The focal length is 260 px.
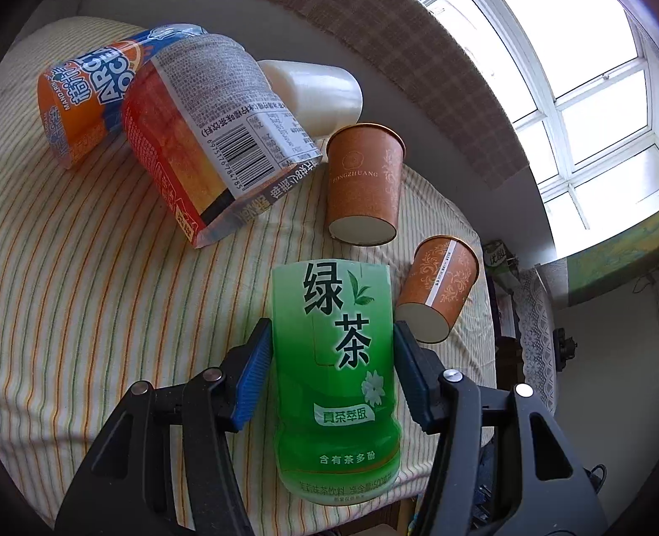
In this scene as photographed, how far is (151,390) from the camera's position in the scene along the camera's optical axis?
66 mm

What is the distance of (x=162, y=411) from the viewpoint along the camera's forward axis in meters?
0.062

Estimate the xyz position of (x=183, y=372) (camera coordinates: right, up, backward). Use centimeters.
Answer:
(-7.4, -5.3, -10.8)

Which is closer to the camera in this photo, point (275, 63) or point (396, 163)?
point (275, 63)

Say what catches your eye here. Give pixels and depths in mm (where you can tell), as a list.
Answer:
- striped tablecloth [100, 288]
- orange-blue cup [87, 108]
- red-label cup [204, 142]: 82 mm
- white cup [312, 96]: 146 mm
- green tea-label cup [334, 371]: 96 mm

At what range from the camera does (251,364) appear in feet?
0.286

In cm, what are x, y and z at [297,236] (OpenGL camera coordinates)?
(-2.3, 2.3, -18.4)

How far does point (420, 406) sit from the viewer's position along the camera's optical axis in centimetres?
7.3

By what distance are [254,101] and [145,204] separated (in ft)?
0.288

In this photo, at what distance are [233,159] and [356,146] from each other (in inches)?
4.93

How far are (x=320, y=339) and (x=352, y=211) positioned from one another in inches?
3.97

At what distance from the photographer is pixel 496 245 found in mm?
731

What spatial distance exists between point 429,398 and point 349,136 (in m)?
0.189

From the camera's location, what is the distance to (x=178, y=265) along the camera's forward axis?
12.5 cm

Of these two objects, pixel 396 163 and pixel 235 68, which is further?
pixel 396 163

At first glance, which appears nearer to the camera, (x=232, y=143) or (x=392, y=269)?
(x=232, y=143)

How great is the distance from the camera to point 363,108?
0.364 metres

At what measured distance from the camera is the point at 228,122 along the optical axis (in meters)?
0.084
